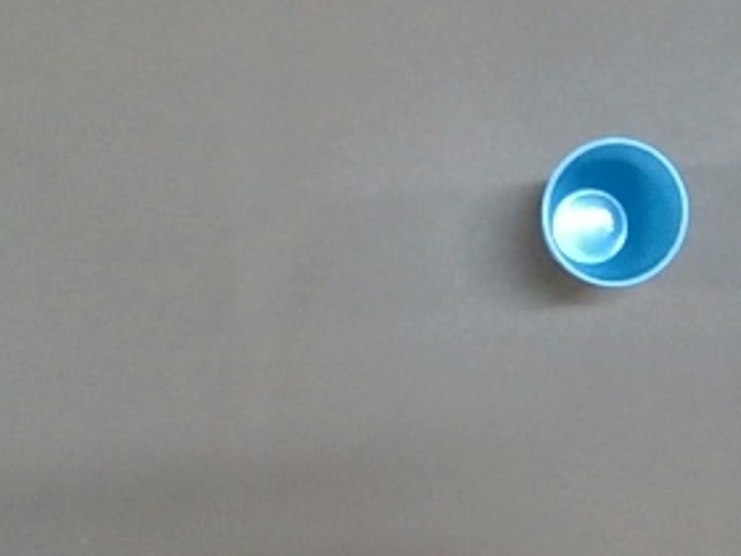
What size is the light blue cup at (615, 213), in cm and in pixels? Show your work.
Real size: about 8.8 cm
Opposite edges: (615, 139), (615, 287)
Size in the image = 287 - 139 = 148 px
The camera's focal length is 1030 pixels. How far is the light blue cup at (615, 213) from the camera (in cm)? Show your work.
Depth = focal length * real size / size in the image = 1030 * 8.8 / 148 = 61.2 cm
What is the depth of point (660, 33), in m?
0.646
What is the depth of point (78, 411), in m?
0.665
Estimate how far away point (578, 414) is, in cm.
66.7
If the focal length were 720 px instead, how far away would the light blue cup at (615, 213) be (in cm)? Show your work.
Depth = focal length * real size / size in the image = 720 * 8.8 / 148 = 42.8 cm
